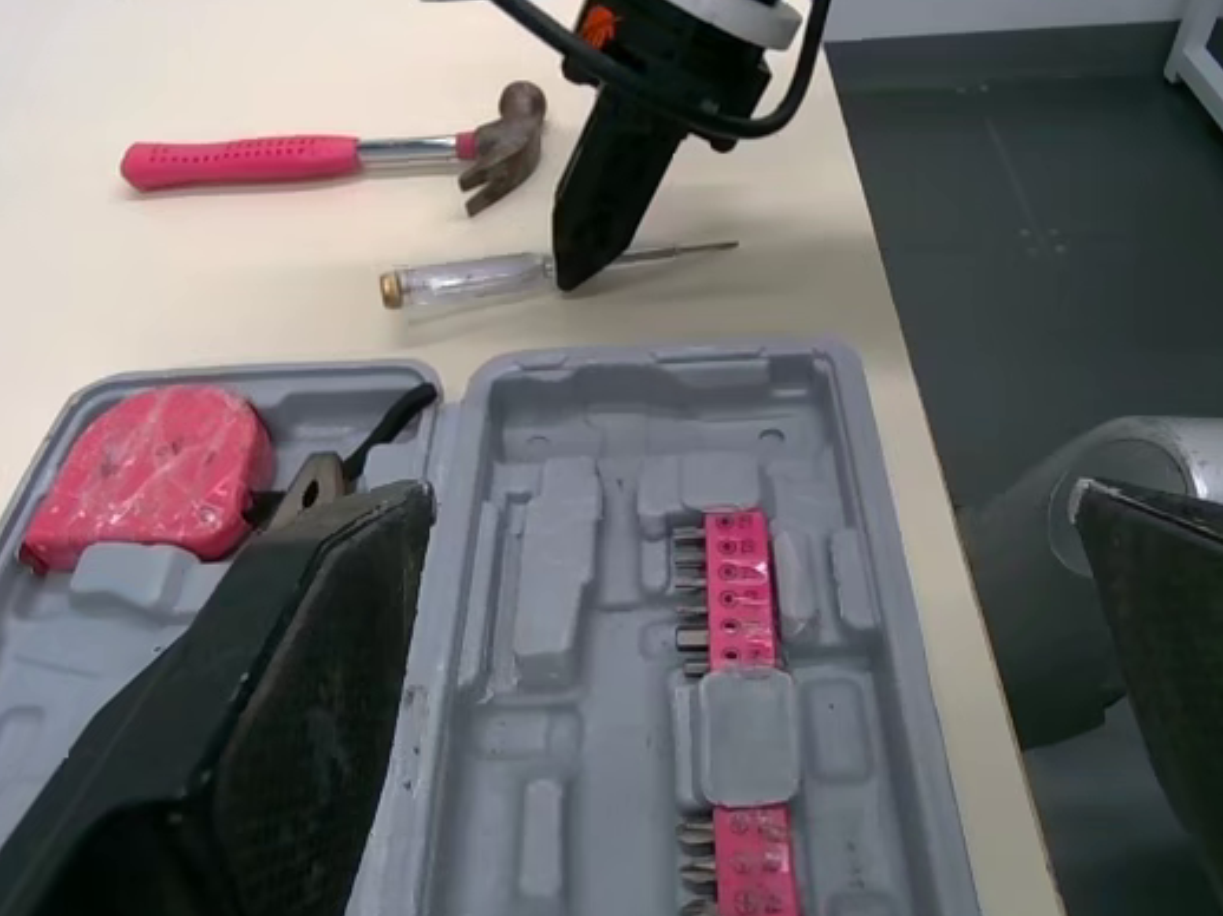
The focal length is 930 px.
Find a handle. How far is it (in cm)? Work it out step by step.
Pixel: (298, 156)
Endpoints: (121, 167), (357, 157)
Apparent span = √((357 - 121)² + (167 - 157)²) = 236 px
Real span ≈ 10.0 cm
Depth = focal length × real span / apparent span = 930 × 10.0 / 236 = 39.4 cm
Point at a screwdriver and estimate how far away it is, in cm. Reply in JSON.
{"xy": [419, 286], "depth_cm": 32.6}
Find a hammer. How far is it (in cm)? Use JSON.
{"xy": [501, 152], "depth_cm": 37.3}
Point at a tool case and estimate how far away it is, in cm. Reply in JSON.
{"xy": [560, 742], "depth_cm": 21.8}
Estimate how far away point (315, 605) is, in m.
0.07
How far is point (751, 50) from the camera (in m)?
0.28
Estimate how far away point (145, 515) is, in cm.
25.6
